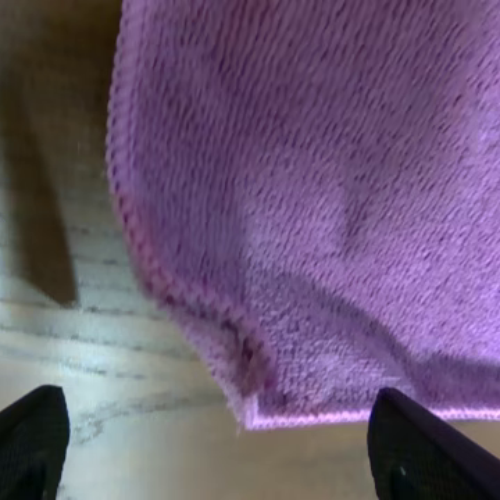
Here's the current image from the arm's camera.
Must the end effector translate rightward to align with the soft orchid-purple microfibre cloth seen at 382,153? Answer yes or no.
Yes
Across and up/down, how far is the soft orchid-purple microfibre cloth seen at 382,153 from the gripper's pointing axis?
4.3 cm right / 4.4 cm up
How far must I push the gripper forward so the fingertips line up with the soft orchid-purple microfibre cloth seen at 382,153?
4.2 cm
